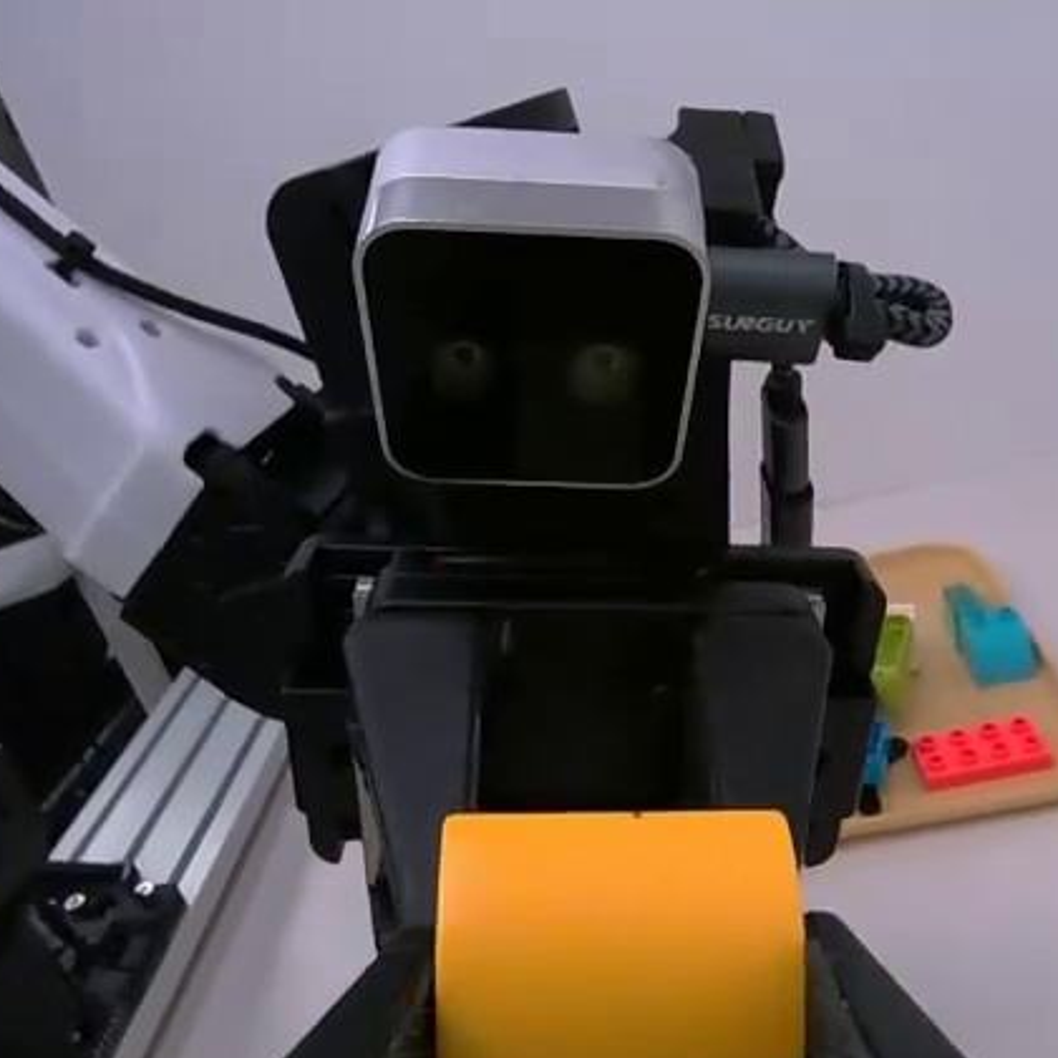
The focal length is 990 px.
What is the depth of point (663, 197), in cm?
11.6
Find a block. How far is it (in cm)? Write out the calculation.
Location: (623, 966)
Edge pixels: (437, 1008), (807, 1008)
Size in the image = 807 - 437 = 370 px
Physical size ~ 3.1 cm
Depth = focal length * physical size / size in the image = 990 * 3.1 / 370 = 8.3 cm
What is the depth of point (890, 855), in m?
0.477
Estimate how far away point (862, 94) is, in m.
0.681
